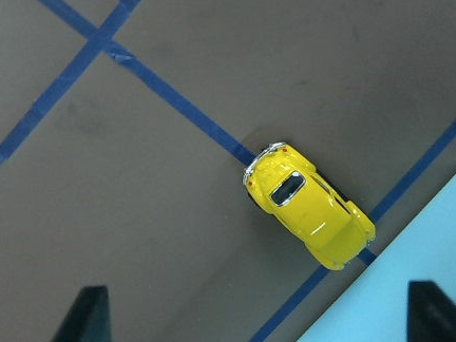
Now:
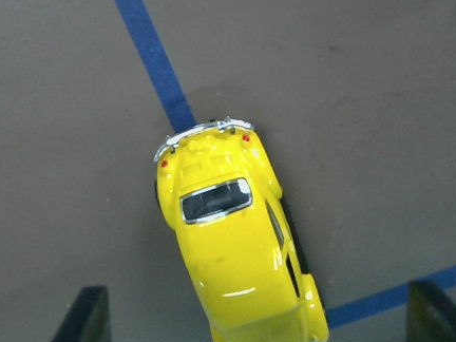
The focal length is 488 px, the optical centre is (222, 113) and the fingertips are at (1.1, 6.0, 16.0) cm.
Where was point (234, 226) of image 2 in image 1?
[303, 195]
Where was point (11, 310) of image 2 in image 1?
[200, 304]
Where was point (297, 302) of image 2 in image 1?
[350, 217]
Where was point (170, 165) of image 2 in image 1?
[253, 182]
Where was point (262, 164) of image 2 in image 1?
[299, 158]
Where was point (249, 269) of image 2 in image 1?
[320, 212]
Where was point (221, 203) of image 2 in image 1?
[290, 188]
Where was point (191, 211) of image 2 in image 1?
[278, 199]
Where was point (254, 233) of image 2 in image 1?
[314, 194]
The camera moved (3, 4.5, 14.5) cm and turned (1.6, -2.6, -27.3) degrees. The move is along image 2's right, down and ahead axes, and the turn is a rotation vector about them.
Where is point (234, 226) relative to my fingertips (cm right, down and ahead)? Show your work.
In image 1: (303, 195)
Lens distortion: small
Corrected for the turn = (303, 195) rotated by (-1.6, 2.6, 27.3) degrees = (275, 243)
Disparity in x = 275 - 234 = 41 px
Pixels from centre = 275 - 222 = 53 px
Depth = (focal length * move right - pixels from centre * move ahead) / disparity = (488 * 3 - 53 * 14.5) / 41 = (1464 - 768.5) / 41 = 695.5 / 41 = 17.0 cm
Right of the camera = (x - centre x) * depth / focal length = (234 - 222) * 17.0 / 488 = 0.4 cm
Down from the camera = (y - centre y) * depth / focal length = (226 - 113) * 17.0 / 488 = 3.9 cm
From the fingertips = (right, down, depth) - fingertips = (0.4, 3.9, 17.0) - (1.1, 6.0, 16.0) = (-0.7, -2.1, 1.0) cm
Between the fingers? no
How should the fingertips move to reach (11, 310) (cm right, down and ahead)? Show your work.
In image 1: (200, 304)
Lens distortion: small
Corrected for the turn = (200, 304) rotated by (-1.6, 2.6, 27.3) degrees = (132, 292)
Disparity in x = 132 - 11 = 121 px
Pixels from centre = 132 - 222 = -90 px
Depth = (focal length * move right - pixels from centre * move ahead) / disparity = (488 * 3 - (-90) * 14.5) / 121 = (1464 - (-1305)) / 121 = 2769 / 121 = 22.9 cm
Right of the camera = (x - centre x) * depth / focal length = (11 - 222) * 22.9 / 488 = -9.9 cm
Down from the camera = (y - centre y) * depth / focal length = (310 - 113) * 22.9 / 488 = 9.2 cm
From the fingertips = (right, down, depth) - fingertips = (-9.9, 9.2, 22.9) - (1.1, 6.0, 16.0) = (-11.0, 3.2, 6.9) cm
Between the fingers? no
